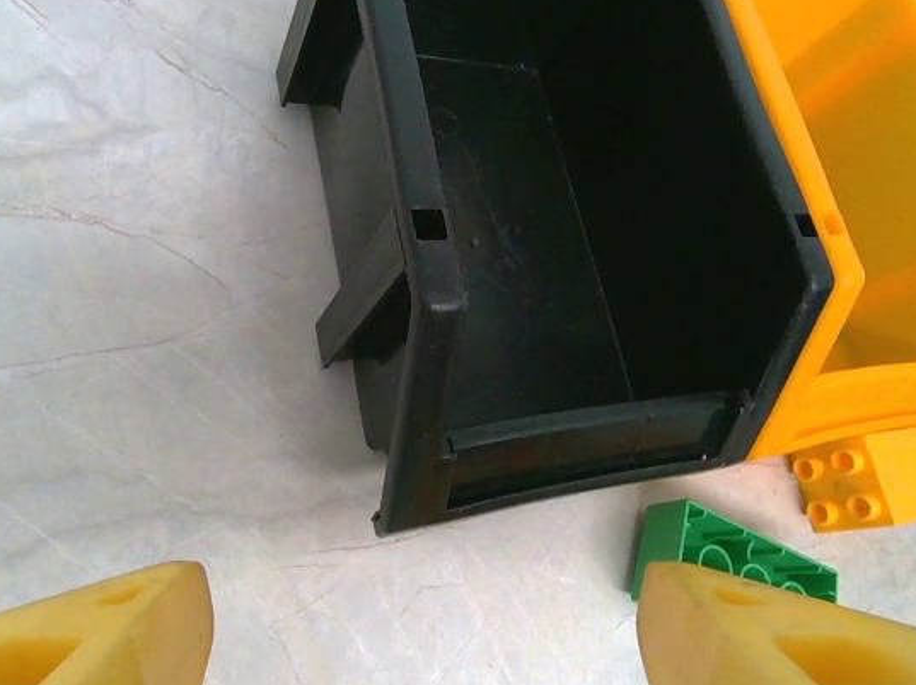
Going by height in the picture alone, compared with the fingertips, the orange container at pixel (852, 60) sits higher.
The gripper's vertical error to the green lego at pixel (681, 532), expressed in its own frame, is 6.5 cm down.
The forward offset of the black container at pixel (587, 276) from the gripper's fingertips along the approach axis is 16.4 cm.
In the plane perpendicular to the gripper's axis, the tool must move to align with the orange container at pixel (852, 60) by 18.0 cm right and 5.9 cm up.
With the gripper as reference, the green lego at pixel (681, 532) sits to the right.
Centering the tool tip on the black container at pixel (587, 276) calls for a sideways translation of 6.1 cm right.
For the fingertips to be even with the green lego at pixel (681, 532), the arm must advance 8.7 cm.
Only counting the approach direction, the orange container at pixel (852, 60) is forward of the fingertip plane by 23.2 cm.
